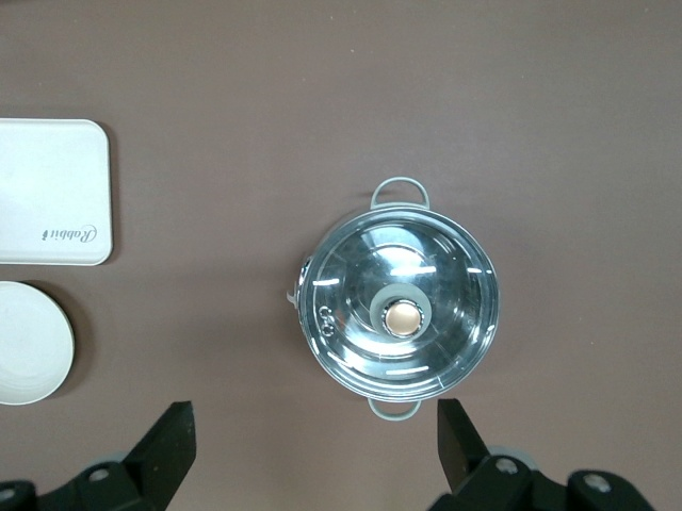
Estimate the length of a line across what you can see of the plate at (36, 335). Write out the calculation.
Actual size ~ 17.7 cm
Edge pixels: (37, 290), (37, 400)
Apparent size = 400 - 290 = 110 px
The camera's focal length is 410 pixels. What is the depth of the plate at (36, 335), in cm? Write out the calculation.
Depth = focal length * actual size / apparent size = 410 * 17.7 / 110 = 66.0 cm
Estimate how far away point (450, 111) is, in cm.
60.0
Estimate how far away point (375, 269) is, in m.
0.59
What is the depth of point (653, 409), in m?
0.63
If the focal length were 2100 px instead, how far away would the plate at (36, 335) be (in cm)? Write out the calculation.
Depth = focal length * actual size / apparent size = 2100 * 17.7 / 110 = 337.9 cm
